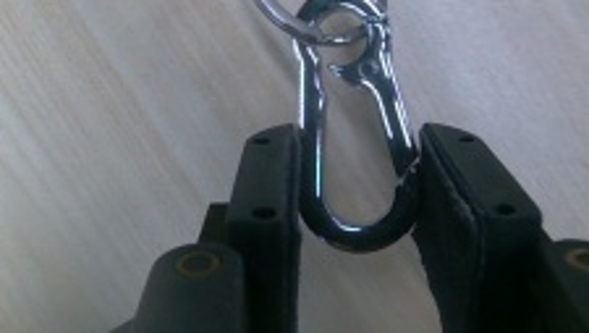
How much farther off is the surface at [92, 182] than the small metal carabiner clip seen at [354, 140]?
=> My estimate is 2.6 cm.
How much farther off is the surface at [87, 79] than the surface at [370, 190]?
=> My estimate is 2.1 cm.
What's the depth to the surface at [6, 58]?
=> It's 12.7 cm away.
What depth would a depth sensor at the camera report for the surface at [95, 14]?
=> I'd estimate 12.5 cm.
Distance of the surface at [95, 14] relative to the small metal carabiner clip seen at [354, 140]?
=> I'd say 6.5 cm.
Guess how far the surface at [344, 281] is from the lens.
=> The camera is 12.8 cm from the surface at [344, 281].
